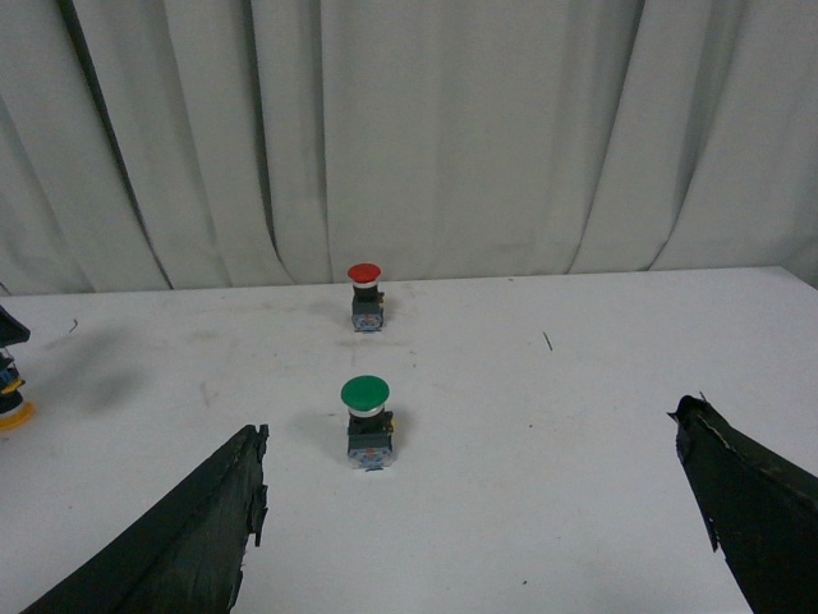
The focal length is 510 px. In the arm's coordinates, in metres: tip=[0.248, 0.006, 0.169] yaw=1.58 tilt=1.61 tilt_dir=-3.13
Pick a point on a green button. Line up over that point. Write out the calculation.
Green button: at (364, 393)
Going straight down, the gripper lands: below the picture
Gap right in the picture ≈ -0.051 m
Gap up in the picture ≈ 0.246 m
Picture right, in the arm's axes = (cos(yaw), sin(yaw)) = (cos(1.58), sin(1.58)) = (-0.009, 1.000)
Picture up, in the arm's axes = (-sin(yaw), cos(yaw)) = (-1.000, -0.009)
Move = gap right · picture right + gap up · picture up = -0.051 · (-0.009, 1.000) + 0.246 · (-1.000, -0.009) = (-0.246, -0.053) m
New position = tip + move = (0.248, 0.006) + (-0.246, -0.053) = (0.002, -0.047) m
Distance to move = √((-0.246)² + (-0.053)²) = 0.252 m
Lined up already (within 0.02 m)? 0.252 ≥ 0.02, so no
